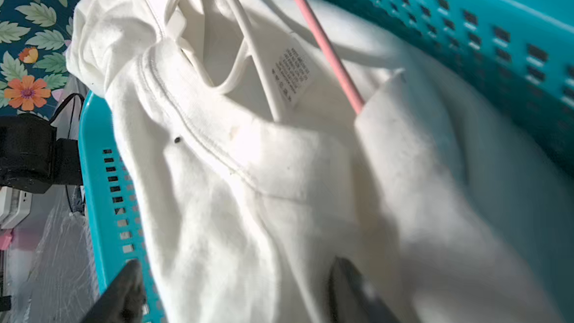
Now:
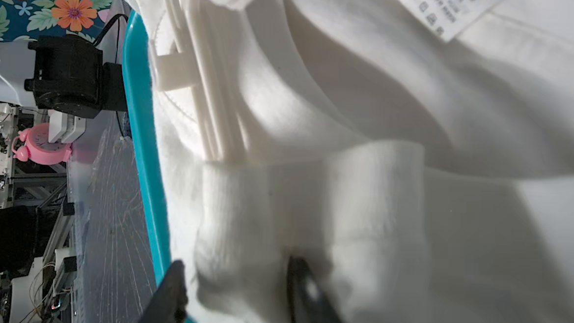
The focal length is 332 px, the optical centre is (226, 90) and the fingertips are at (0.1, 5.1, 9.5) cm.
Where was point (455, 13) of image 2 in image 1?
[295, 88]
